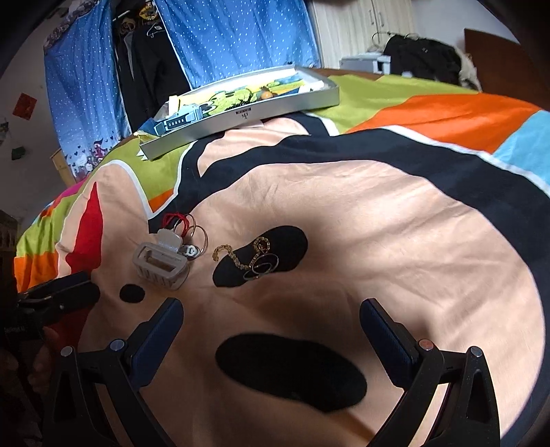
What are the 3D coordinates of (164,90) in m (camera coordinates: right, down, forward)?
(-0.566, -0.790, 0.806)

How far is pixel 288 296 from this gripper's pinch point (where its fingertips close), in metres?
0.04

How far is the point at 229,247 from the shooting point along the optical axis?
236 millimetres

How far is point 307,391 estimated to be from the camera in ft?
0.34

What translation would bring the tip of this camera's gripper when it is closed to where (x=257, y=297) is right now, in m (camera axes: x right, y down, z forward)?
(-0.012, 0.011, 0.040)

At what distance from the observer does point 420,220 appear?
14.1 cm

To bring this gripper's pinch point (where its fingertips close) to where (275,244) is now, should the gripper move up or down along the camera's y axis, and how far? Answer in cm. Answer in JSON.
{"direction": "up", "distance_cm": 3.1}

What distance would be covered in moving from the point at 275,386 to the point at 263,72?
58.7cm

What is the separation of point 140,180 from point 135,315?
24.4 centimetres

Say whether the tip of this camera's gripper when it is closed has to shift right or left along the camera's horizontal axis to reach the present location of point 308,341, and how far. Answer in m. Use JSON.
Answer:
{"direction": "right", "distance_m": 0.024}

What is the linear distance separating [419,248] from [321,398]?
12.4 centimetres

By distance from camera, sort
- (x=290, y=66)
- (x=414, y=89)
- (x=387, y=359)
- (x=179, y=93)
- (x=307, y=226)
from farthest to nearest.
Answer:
1. (x=179, y=93)
2. (x=290, y=66)
3. (x=414, y=89)
4. (x=307, y=226)
5. (x=387, y=359)

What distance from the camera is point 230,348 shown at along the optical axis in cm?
12.1

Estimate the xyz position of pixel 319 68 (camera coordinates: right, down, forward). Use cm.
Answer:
(13.6, -48.6, 44.6)

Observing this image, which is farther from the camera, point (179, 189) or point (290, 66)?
point (290, 66)

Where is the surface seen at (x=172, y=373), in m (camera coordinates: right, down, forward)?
(-0.073, 0.100, 0.121)

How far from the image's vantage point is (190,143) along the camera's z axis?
0.30 m

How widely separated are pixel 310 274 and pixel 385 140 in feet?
0.62

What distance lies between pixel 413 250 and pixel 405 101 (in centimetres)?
27.6

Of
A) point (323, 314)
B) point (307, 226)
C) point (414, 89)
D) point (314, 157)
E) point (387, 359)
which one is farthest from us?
point (414, 89)

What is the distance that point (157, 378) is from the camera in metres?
0.12

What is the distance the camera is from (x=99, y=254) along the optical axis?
0.24 metres

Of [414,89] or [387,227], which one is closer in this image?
[387,227]

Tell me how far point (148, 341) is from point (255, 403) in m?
0.07

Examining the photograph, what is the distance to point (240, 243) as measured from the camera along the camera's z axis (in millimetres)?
237

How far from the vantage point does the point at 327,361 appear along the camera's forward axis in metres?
0.11

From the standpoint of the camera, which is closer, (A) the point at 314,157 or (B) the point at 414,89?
(A) the point at 314,157
